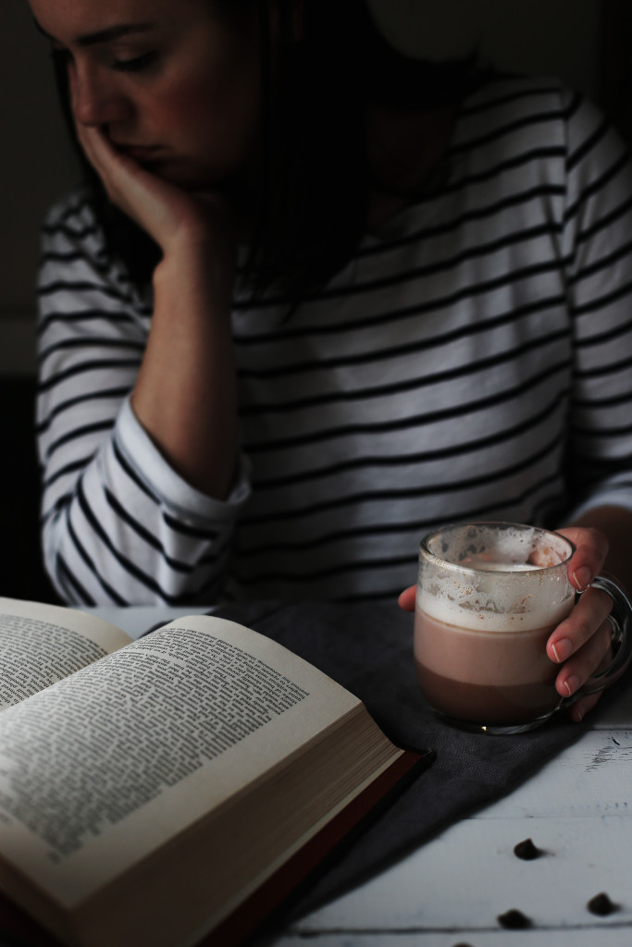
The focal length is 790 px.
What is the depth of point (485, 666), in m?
0.568
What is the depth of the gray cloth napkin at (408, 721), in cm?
58.1
